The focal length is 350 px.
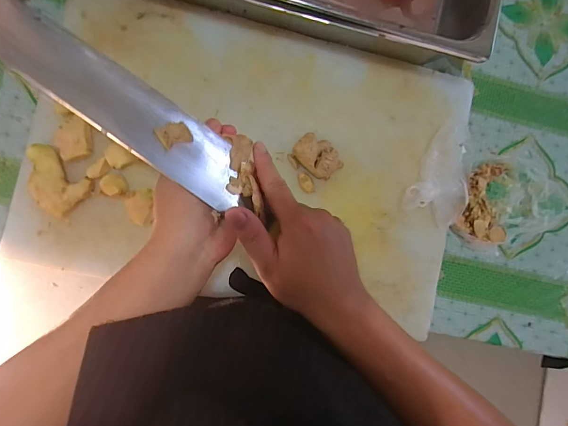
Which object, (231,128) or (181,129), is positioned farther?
(231,128)

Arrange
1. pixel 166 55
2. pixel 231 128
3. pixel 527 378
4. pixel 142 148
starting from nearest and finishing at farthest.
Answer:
pixel 142 148
pixel 231 128
pixel 166 55
pixel 527 378

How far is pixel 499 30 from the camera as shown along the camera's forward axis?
1.811 feet

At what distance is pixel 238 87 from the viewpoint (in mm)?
497

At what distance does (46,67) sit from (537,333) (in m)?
0.69

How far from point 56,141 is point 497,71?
653mm

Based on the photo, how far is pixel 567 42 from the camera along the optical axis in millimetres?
562

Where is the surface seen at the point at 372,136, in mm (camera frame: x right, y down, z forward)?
(129, -112, 506)

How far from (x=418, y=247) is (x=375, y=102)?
0.22 metres

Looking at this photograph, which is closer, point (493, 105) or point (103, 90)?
point (103, 90)

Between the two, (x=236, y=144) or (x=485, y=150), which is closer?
(x=236, y=144)

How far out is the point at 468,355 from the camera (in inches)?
63.27

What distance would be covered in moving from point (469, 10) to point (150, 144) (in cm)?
46.8

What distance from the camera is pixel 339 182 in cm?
49.9

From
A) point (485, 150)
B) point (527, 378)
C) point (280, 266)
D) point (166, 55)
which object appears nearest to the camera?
point (280, 266)

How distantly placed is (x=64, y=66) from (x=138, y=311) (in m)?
0.17

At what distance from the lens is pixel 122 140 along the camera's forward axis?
0.23 m

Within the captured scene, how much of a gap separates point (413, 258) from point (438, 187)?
0.360 feet

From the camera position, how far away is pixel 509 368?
1503 millimetres

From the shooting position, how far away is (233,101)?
496mm

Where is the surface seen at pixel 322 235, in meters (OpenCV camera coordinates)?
(0.031, 0.018, 0.279)

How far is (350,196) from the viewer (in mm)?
502

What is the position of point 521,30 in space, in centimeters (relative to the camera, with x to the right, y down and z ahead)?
(38.4, -29.6, 55.4)
